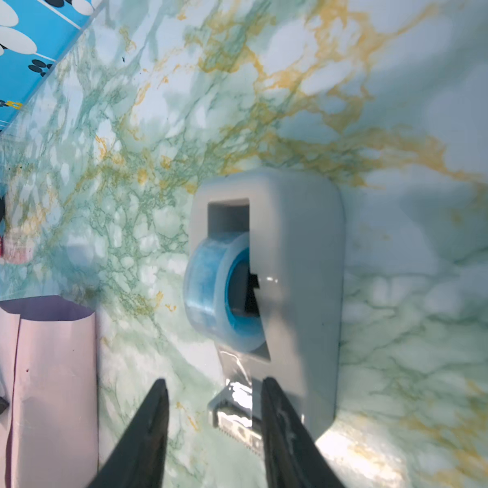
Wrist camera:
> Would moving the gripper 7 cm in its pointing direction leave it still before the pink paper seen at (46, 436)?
Yes
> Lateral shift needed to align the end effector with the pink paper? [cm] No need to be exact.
Left 16 cm
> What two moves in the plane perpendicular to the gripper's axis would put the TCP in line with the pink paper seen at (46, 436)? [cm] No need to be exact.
Left 16 cm, then down 20 cm
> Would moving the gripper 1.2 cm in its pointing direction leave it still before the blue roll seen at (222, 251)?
Yes
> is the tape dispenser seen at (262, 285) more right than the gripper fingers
Yes
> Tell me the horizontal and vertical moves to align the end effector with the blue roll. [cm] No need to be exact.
Right 1 cm, then up 4 cm
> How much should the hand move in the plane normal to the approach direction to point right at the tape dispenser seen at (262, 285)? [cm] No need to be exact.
Right 2 cm, then up 3 cm
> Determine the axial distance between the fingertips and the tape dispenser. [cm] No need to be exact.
Approximately 2 cm
